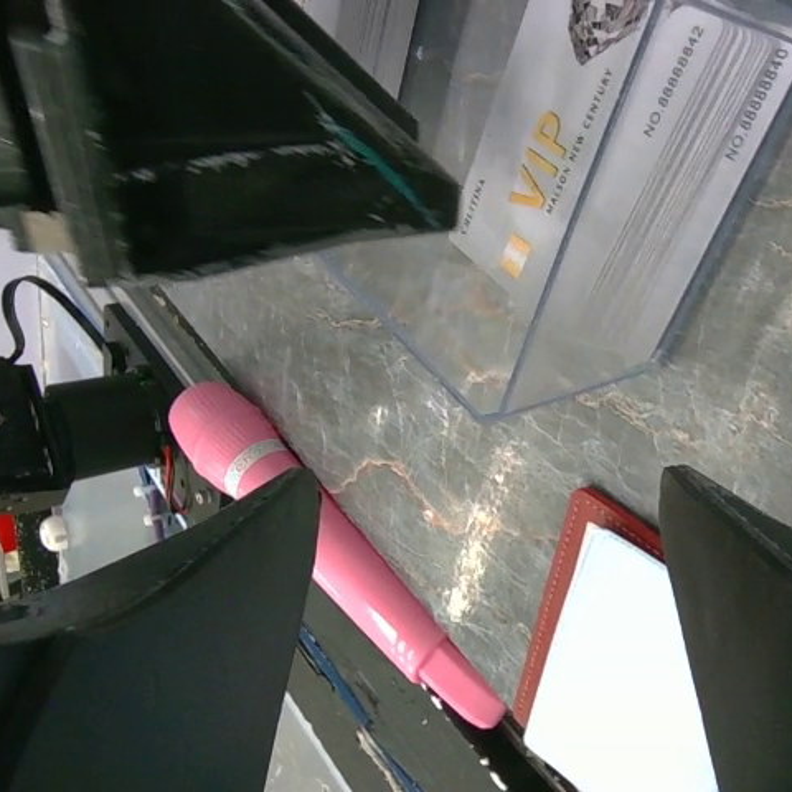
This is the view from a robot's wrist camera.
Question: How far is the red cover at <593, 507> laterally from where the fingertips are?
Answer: Roughly 31 mm right for the red cover at <593, 507>.

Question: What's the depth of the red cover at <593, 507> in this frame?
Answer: 216 mm or so.

